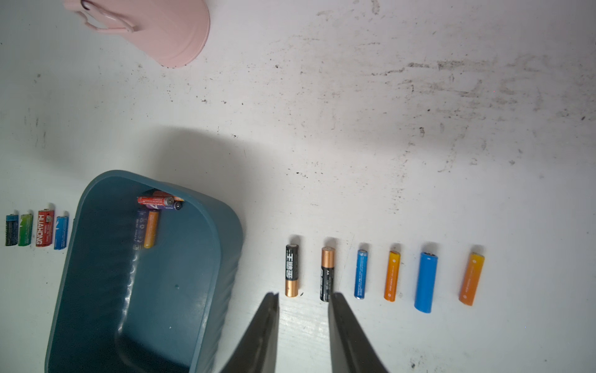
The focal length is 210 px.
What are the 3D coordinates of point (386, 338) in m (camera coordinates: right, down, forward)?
(0.088, 0.142, 0.209)

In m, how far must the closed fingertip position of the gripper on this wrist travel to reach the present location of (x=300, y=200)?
0.136

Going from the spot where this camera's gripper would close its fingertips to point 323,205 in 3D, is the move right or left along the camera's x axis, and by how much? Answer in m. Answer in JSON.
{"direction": "right", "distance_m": 0.027}

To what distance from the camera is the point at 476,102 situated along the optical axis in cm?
19.6

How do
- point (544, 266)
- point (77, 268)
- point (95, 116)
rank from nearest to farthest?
1. point (544, 266)
2. point (77, 268)
3. point (95, 116)

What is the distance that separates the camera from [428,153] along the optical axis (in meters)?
0.203

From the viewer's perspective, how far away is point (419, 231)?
8.02 inches

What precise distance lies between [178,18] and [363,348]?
29.3cm

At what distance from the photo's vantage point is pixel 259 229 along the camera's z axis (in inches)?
9.27

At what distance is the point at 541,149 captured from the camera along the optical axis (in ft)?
0.610

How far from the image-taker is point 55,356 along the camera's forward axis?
0.210 meters

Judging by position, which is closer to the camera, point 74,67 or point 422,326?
point 422,326

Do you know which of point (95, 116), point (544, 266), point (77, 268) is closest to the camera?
point (544, 266)

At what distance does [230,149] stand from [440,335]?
0.279 metres

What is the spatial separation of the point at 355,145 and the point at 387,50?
0.094 meters

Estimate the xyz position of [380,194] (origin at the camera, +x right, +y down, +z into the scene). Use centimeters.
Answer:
(8.3, 0.8, 21.1)

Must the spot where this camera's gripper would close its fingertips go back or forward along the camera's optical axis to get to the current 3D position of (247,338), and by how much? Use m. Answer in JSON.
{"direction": "back", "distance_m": 0.027}

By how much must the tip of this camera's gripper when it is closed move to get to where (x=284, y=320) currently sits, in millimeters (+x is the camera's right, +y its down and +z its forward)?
(-15, 86, 133)

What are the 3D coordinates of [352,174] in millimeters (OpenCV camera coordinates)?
(56, -11, 217)

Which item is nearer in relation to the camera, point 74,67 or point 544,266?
point 544,266

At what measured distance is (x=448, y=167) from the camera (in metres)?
0.200

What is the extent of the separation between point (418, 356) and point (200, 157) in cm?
30.3

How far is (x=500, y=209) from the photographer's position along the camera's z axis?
0.191 metres

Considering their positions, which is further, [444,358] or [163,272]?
[163,272]

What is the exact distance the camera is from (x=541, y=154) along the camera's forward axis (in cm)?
18.6

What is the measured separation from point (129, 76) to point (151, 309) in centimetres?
27.9

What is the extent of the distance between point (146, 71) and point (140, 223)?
7.08 inches
